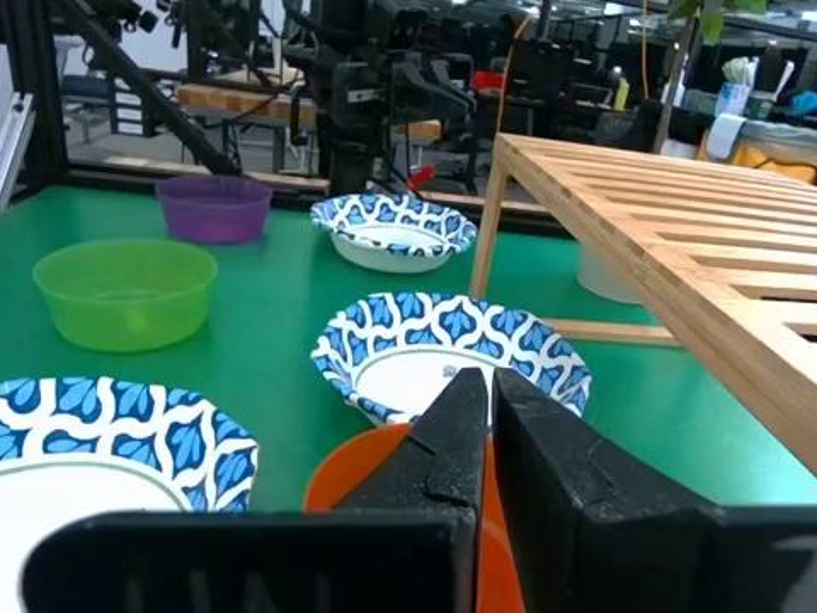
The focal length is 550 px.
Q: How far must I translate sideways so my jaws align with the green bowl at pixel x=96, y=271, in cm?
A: left 28.8
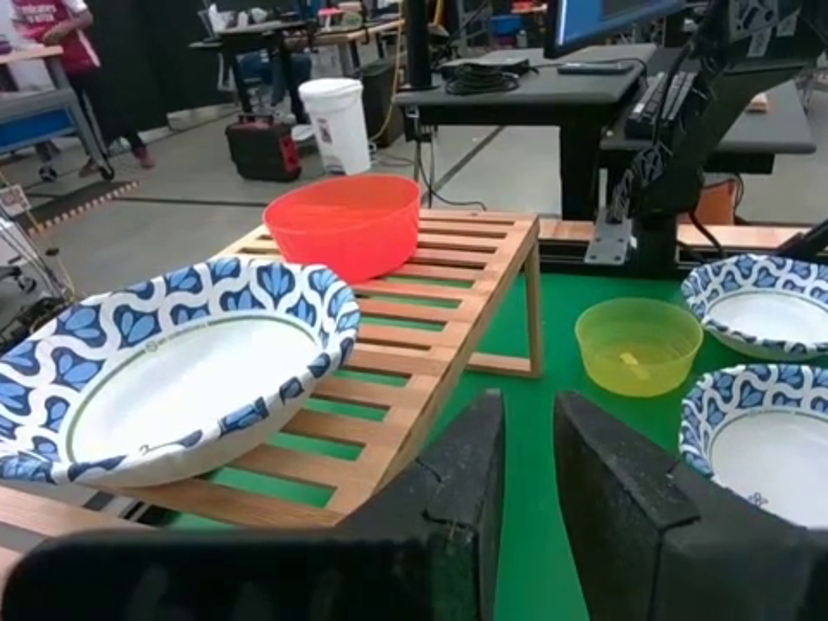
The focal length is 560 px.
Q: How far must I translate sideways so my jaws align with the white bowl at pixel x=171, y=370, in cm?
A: left 18.1
